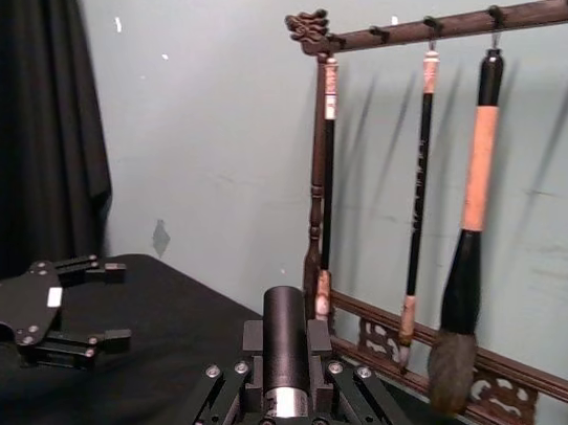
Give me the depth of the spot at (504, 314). 13.6 inches
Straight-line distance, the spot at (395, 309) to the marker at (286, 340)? 11.8 inches
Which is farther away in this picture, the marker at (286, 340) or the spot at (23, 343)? the spot at (23, 343)
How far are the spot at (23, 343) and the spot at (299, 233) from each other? 12.3 inches
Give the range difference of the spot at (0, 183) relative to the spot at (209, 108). 9.2 inches
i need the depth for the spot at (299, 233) 20.1 inches
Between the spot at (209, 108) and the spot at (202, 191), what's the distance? 5.1 inches
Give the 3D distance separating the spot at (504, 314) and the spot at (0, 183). 37.0 inches
